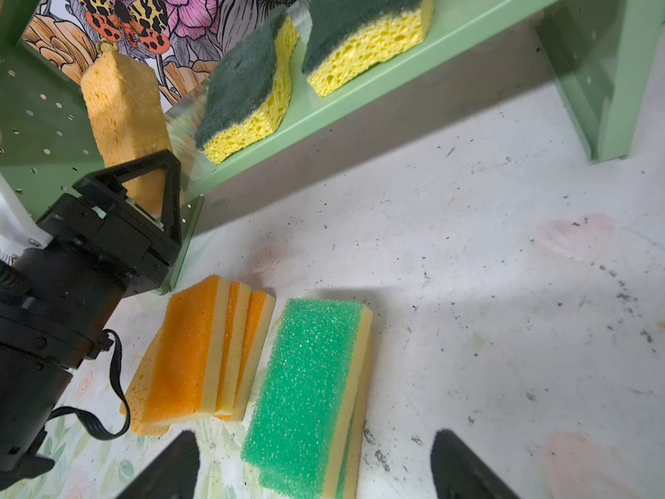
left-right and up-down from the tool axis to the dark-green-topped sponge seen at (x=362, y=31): right by 2.6 centimeters, then up by 12.3 centimeters
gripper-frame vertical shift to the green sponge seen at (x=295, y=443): down by 8.3 centimeters
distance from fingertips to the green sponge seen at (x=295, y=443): 10.4 centimeters
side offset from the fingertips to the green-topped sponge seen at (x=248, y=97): left by 3.9 centimeters
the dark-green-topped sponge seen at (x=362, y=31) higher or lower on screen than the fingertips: higher
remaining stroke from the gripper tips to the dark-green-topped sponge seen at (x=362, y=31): 11.7 centimeters
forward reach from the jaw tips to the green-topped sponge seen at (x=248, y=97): 15.2 centimeters
